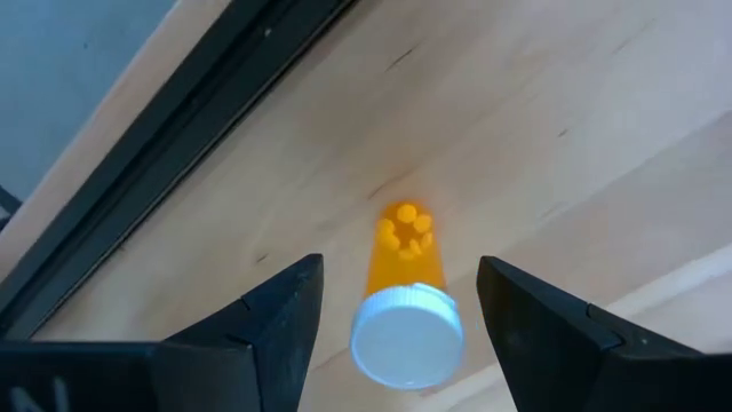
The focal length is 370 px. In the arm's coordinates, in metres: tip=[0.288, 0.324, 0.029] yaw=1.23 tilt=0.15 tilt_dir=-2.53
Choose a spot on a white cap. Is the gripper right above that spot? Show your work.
White cap: at (407, 341)
Where the gripper would land: (403, 273)
Offset right in the image ≈ 0.002 m
Offset up in the image ≈ -0.008 m
Image right, in the arm's axes = (cos(yaw), sin(yaw)) = (cos(1.23), sin(1.23)) = (0.334, 0.942)
Image up, in the arm's axes = (-sin(yaw), cos(yaw)) = (-0.942, 0.334)
Move = offset right * image right + offset up * image up = 0.002 * (0.334, 0.942) + (-0.008) * (-0.942, 0.334) = (0.008, -0.001) m
Goal = tip + move = (0.288, 0.324) + (0.008, -0.001) = (0.296, 0.323) m
Length of the move = sqrt(0.008^2 + (-0.001)^2) = 0.008 m
Lined up (within 0.02 m)? 0.008 < 0.02, so yes
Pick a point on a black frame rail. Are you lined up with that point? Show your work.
Black frame rail: at (263, 33)
Where the gripper would land: (403, 273)
Offset right in the image ≈ -0.046 m
Offset up in the image ≈ 0.071 m
Image right, in the arm's axes = (cos(yaw), sin(yaw)) = (cos(1.23), sin(1.23)) = (0.334, 0.942)
Image up, in the arm's axes = (-sin(yaw), cos(yaw)) = (-0.942, 0.334)
Move = offset right * image right + offset up * image up = -0.046 * (0.334, 0.942) + 0.071 * (-0.942, 0.334) = (-0.082, -0.020) m
Goal = tip + move = (0.288, 0.324) + (-0.082, -0.020) = (0.206, 0.304) m
Length of the move = sqrt((-0.082)^2 + (-0.020)^2) = 0.084 m
Lined up (within 0.02 m)? 0.084 >= 0.02, so no
